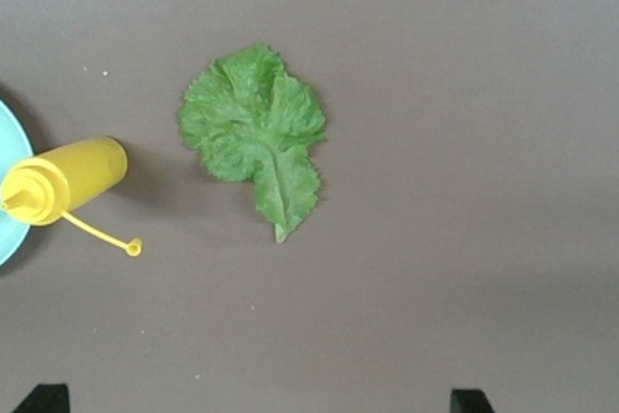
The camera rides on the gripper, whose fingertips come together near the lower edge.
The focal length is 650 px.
What's the camera's distance to the green lettuce leaf at <250, 116>? Tell me briefly.
Answer: Maybe 55.7 centimeters.
Is the yellow squeeze bottle at <46, 186> still farther away than 12 centimeters along the line the tool tip is pointing?
Answer: yes
How much up or down, in tool terms, separates the jaws' aim from the yellow squeeze bottle at <46, 186>? Tell me briefly.
Answer: Estimate: 1.6 centimeters up.
left or right for the green lettuce leaf at <250, 116>
Tell me briefly.
Answer: Hmm, left.
How far left or right should I steer the arm to line up with the yellow squeeze bottle at <46, 186>? Tell me briefly.
Answer: That's 16.2 centimeters left.
up/down in my cam frame to face the green lettuce leaf at <250, 116>
Tell me briefly.
Answer: Up, in its own frame.
